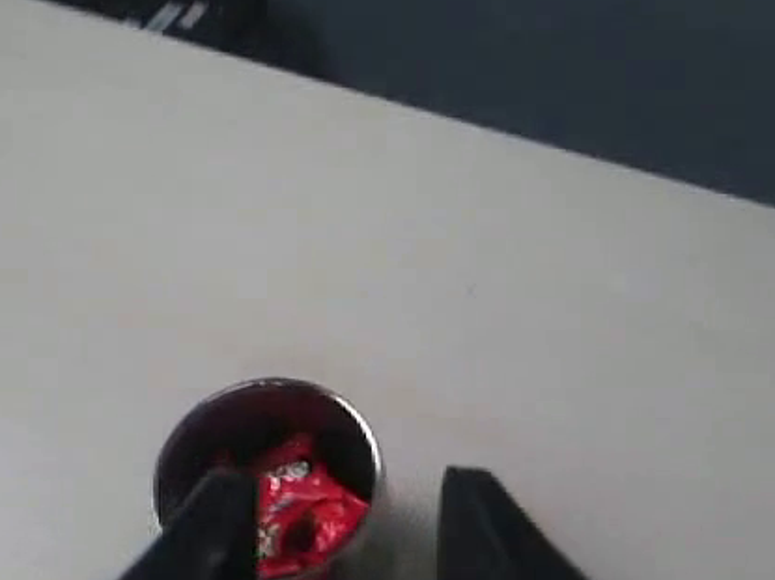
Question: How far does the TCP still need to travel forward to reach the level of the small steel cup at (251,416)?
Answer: Measured along the approach axis, the fingertips are short of the small steel cup at (251,416) by 0.157 meters.

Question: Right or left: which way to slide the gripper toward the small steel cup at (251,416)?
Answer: To bring the tool in line with the small steel cup at (251,416), nudge it left.

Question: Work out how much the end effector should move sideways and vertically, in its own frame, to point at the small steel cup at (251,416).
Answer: Aligning the claw with the small steel cup at (251,416) in gripper coordinates takes 0.030 meters left and 0.068 meters down.

